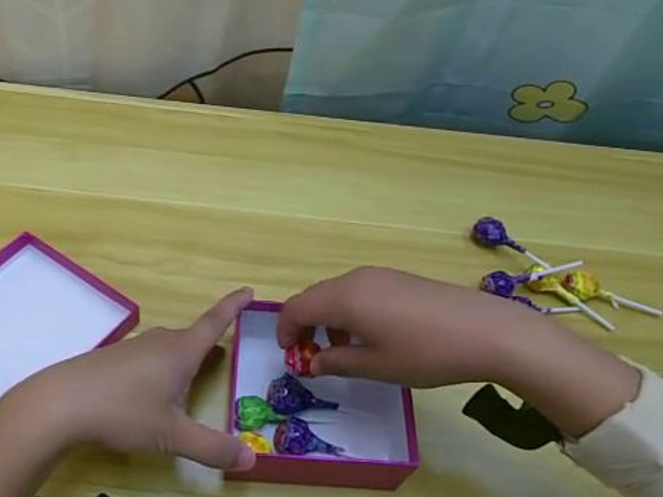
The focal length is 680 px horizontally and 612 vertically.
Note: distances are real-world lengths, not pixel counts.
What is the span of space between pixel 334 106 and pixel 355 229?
0.631 feet

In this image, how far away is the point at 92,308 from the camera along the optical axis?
0.498 metres

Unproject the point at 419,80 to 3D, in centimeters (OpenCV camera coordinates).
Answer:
(9.4, -20.1, 73.5)

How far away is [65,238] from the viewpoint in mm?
546

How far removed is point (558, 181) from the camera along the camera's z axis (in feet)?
2.292

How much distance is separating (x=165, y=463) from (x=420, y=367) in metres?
0.203

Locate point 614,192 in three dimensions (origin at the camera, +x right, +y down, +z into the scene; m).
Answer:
(0.272, -0.063, 0.705)

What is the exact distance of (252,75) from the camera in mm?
731

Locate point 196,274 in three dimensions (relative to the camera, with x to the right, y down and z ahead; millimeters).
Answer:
(-110, 23, 553)

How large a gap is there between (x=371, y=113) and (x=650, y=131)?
342 mm

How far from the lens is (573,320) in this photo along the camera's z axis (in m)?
0.601

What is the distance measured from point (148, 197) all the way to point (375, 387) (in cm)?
25.5

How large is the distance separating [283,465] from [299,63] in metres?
0.410

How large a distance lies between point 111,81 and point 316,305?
0.432 metres

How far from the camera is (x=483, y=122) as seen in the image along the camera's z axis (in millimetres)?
801

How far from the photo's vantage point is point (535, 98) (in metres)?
0.780

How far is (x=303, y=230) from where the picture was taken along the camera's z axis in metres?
0.596

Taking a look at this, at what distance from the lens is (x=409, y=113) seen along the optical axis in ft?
2.521
